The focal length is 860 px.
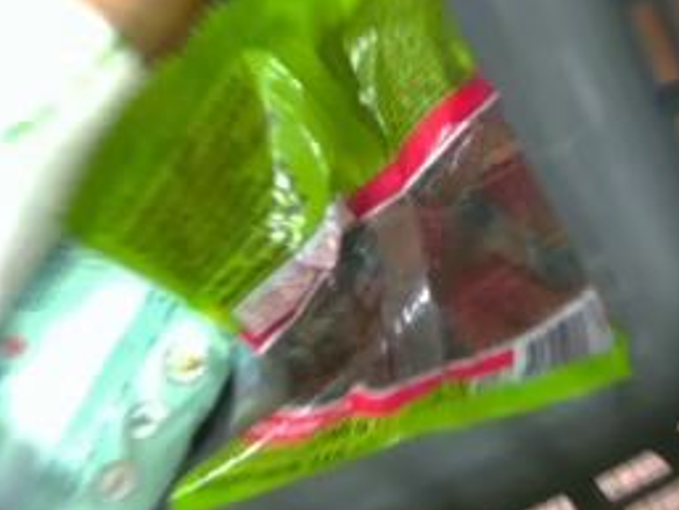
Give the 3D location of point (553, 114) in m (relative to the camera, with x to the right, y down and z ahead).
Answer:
(0.069, -0.045, 0.269)

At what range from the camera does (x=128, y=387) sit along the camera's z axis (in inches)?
9.67

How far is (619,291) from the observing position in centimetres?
27.0

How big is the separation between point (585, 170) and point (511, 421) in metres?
0.08

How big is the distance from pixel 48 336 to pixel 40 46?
0.255ft

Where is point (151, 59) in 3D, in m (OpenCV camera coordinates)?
(-0.047, -0.050, 0.226)

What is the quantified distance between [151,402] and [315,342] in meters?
0.05

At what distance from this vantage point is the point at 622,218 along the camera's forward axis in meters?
0.27

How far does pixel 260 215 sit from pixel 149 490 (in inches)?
3.46

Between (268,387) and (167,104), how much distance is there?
3.03 inches

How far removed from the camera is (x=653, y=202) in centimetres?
26.7

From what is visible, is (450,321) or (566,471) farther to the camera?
(566,471)

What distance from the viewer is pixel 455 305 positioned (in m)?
0.24

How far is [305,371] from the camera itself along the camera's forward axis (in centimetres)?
23.1

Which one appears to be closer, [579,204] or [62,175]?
[62,175]

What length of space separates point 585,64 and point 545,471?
130mm

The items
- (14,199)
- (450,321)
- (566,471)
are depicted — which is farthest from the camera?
(566,471)

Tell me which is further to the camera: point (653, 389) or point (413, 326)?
point (653, 389)

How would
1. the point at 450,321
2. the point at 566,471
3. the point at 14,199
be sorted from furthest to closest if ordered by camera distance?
1. the point at 566,471
2. the point at 450,321
3. the point at 14,199

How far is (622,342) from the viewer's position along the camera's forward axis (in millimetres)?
270

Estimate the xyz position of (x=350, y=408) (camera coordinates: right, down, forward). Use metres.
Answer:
(0.003, 0.041, 0.232)

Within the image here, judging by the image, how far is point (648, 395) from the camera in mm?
267

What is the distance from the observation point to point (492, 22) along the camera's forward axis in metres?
0.27
